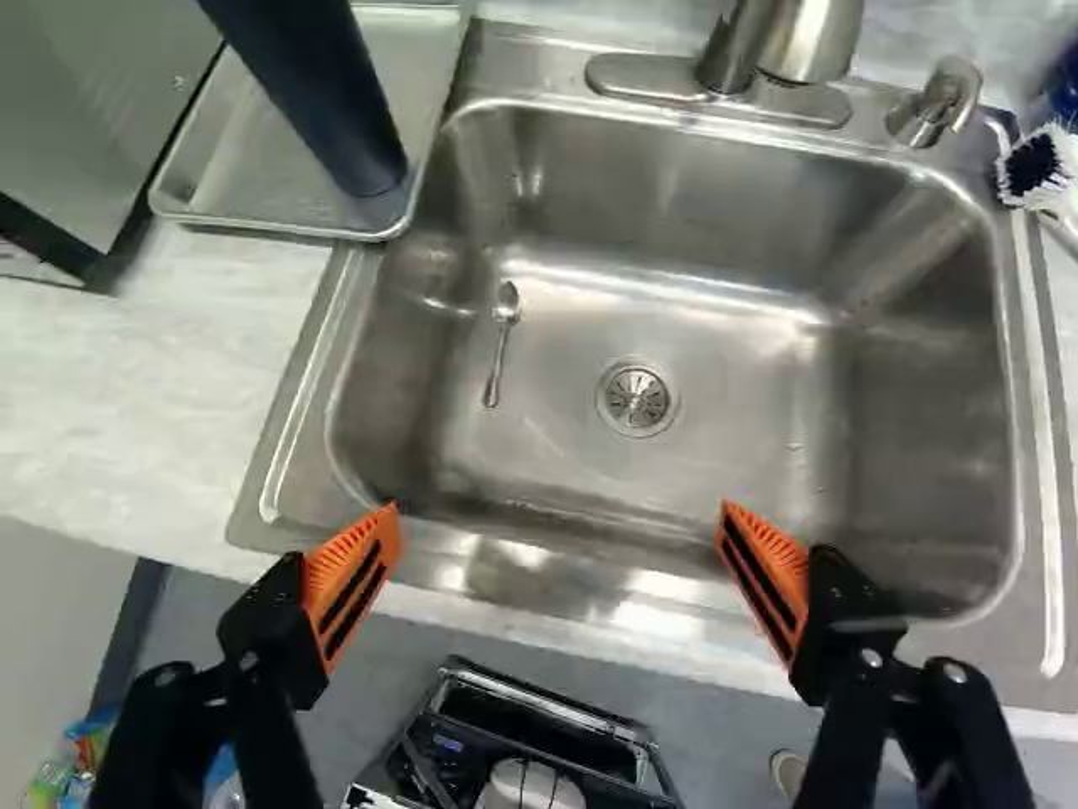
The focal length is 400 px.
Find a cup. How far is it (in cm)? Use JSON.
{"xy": [322, 85], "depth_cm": 26.1}
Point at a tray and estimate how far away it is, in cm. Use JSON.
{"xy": [245, 162], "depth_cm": 37.2}
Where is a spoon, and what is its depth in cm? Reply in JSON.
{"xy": [502, 339], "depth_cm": 55.5}
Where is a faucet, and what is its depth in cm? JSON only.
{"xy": [735, 48], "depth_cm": 33.3}
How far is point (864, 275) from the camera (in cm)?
47.8
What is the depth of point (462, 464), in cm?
51.4
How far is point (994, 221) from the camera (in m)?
0.356
